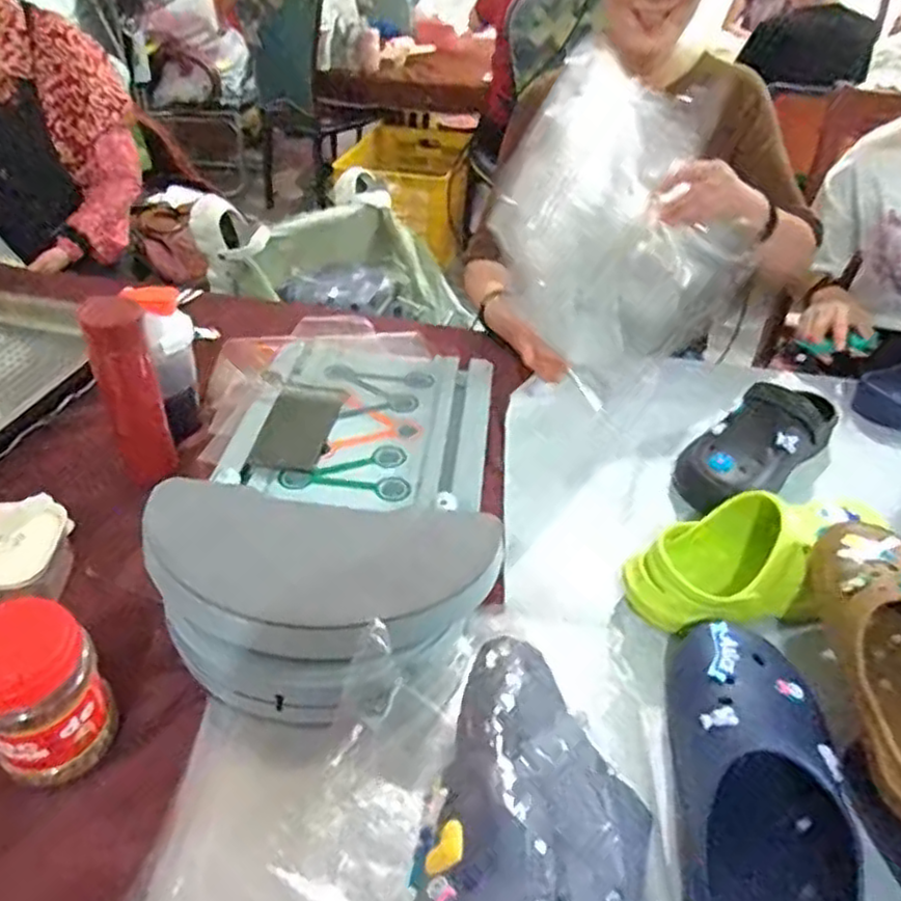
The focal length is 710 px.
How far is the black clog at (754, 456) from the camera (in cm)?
86.2
